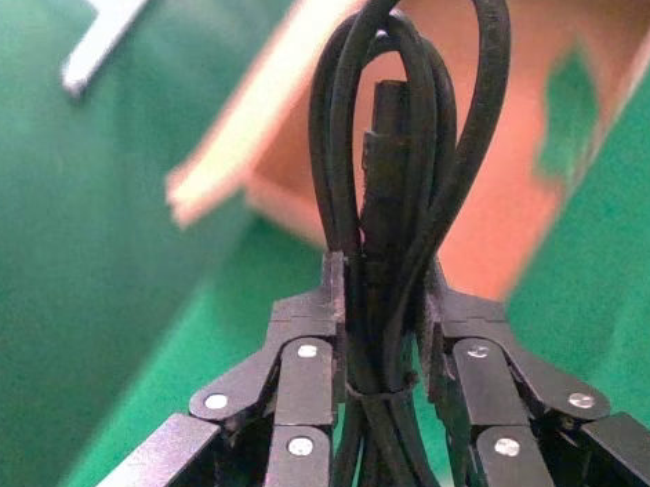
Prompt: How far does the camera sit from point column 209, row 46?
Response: 52.7 in

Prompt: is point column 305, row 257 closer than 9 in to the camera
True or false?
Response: false

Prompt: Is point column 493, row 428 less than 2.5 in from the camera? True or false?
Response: false

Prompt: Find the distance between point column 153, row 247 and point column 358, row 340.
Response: 45.3 in

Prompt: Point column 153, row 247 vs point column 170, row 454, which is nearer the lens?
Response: point column 170, row 454

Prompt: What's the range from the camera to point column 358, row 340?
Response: 6.2 in

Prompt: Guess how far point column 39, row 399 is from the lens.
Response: 48.9 in

